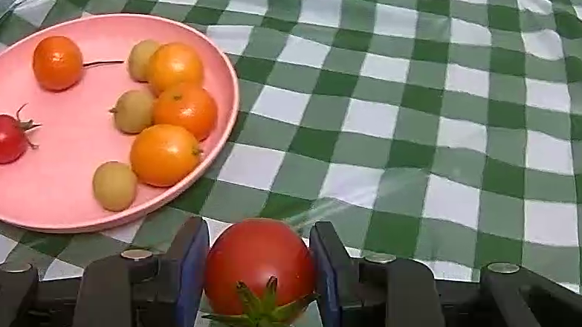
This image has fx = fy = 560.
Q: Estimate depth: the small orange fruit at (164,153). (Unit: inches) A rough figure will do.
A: About 12in.
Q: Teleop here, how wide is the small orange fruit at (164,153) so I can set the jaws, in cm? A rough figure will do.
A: About 4cm.
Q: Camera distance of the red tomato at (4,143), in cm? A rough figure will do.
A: About 33cm.
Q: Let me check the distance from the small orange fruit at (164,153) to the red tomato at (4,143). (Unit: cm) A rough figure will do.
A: About 11cm.
